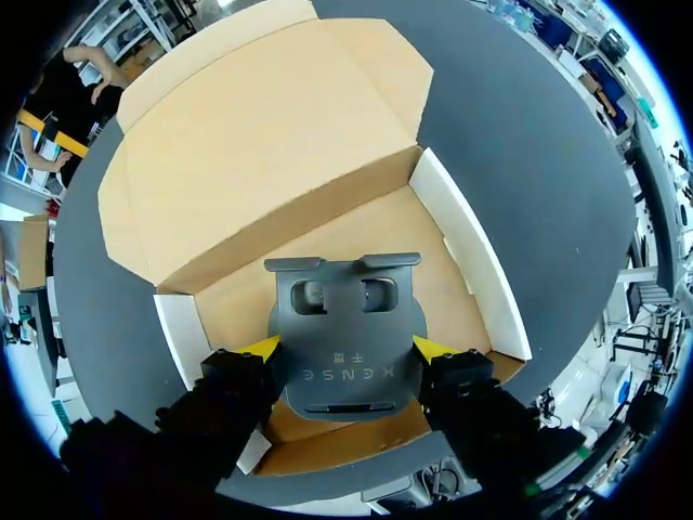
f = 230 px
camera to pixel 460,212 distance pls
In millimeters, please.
Around 109 mm.
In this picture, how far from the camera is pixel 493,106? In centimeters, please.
Around 15.8 cm.
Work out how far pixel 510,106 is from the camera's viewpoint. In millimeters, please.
Around 158 mm.
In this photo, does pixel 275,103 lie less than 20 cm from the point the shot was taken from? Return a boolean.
True
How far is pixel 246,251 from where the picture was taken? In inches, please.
Around 5.2 in.
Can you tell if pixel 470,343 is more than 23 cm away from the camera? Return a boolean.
False
